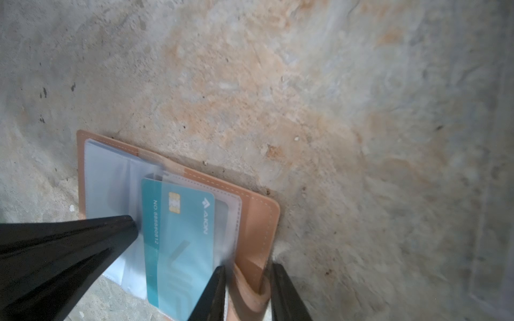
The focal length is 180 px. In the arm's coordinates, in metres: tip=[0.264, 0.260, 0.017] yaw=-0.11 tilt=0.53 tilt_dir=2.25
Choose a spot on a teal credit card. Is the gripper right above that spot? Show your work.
Teal credit card: pixel (177, 207)
Where the gripper would land: (252, 269)
Gap right in the image ≈ -0.048 m
Gap up in the image ≈ 0.027 m
Image right, in the arm's axes = (cos(yaw), sin(yaw)) = (cos(-0.11), sin(-0.11)) = (0.994, -0.110)
Image up, in the arm's axes = (-sin(yaw), cos(yaw)) = (0.110, 0.994)
Move = gap right × image right + gap up × image up = -0.048 × (0.994, -0.110) + 0.027 × (0.110, 0.994) = (-0.045, 0.032) m
Target = tip + move = (0.264, 0.260) + (-0.045, 0.032) = (0.219, 0.292) m
Length of the move = √((-0.045)² + 0.032²) = 0.055 m
Lined up (within 0.02 m)? 0.055 ≥ 0.02, so no
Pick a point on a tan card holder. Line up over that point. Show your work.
Tan card holder: pixel (250, 291)
Where the gripper would land: (252, 269)
Gap right in the image ≈ 0.001 m
Gap up in the image ≈ -0.009 m
Image right, in the arm's axes = (cos(yaw), sin(yaw)) = (cos(-0.11), sin(-0.11)) = (0.994, -0.110)
Image up, in the arm's axes = (-sin(yaw), cos(yaw)) = (0.110, 0.994)
Move = gap right × image right + gap up × image up = 0.001 × (0.994, -0.110) + (-0.009) × (0.110, 0.994) = (0.000, -0.009) m
Target = tip + move = (0.264, 0.260) + (0.000, -0.009) = (0.264, 0.251) m
Length of the move = √(0.000² + (-0.009)²) = 0.009 m
Lined up before moving (within 0.02 m)? 0.009 < 0.02, so yes
